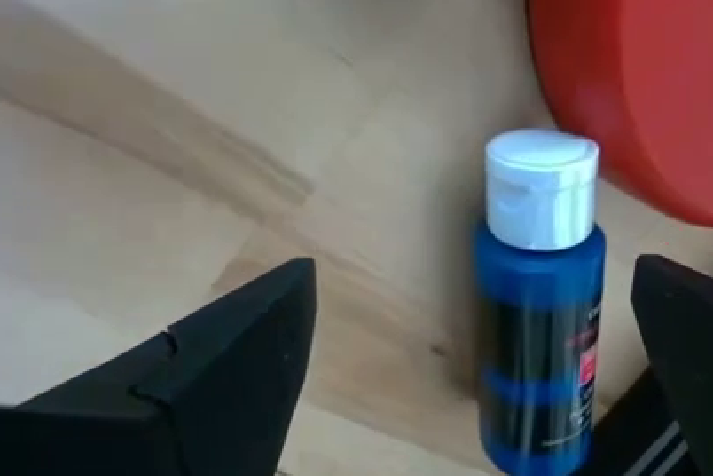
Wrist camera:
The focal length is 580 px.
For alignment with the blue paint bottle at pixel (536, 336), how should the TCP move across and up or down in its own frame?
The sideways and vertical offset from the gripper's axis to the blue paint bottle at pixel (536, 336) is 1.5 cm to the right and 3.1 cm down.
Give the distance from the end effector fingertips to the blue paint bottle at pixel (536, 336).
The blue paint bottle at pixel (536, 336) is 4.4 cm away.
